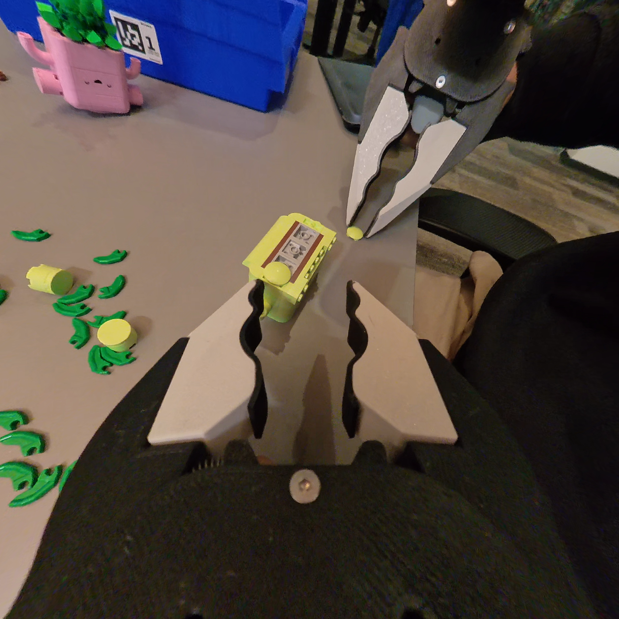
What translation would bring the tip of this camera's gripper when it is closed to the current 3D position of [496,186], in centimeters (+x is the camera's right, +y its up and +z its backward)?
(125.4, 80.9, -159.0)

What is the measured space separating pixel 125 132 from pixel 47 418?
24.5 centimetres

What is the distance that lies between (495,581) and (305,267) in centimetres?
14.0

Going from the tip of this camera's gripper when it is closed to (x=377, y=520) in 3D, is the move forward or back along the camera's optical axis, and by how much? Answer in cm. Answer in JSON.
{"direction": "back", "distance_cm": 10.7}

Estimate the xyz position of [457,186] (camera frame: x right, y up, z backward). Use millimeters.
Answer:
(929, 774, -1629)

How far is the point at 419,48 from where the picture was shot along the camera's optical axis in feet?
0.583

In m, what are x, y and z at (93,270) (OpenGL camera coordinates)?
(-0.144, 0.026, -0.173)

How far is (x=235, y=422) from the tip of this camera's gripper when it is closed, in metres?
0.098

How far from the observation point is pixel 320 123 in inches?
12.78

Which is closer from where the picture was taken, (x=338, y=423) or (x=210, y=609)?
(x=210, y=609)

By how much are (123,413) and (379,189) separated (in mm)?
302

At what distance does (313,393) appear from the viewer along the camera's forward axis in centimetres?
16.9

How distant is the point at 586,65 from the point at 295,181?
0.260 meters

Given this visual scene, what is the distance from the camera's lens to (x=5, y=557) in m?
0.108

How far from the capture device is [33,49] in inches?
7.67

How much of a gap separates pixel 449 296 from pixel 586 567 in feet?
0.705

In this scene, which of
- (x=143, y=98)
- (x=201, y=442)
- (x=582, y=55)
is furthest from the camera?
(x=143, y=98)

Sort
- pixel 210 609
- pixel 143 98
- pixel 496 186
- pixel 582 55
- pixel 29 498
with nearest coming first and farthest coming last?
pixel 210 609 → pixel 29 498 → pixel 582 55 → pixel 143 98 → pixel 496 186

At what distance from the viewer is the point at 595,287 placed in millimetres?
181

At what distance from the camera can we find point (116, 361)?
14.8cm

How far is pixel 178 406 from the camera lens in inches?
2.73

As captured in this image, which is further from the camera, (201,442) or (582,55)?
(582,55)

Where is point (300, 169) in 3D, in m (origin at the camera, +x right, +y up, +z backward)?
(-0.010, 0.147, -0.273)

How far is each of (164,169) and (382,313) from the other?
237 millimetres

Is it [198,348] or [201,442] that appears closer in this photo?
[201,442]

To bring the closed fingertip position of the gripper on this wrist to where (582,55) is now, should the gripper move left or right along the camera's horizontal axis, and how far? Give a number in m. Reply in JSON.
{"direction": "right", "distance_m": 0.225}

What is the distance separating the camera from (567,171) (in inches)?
84.60
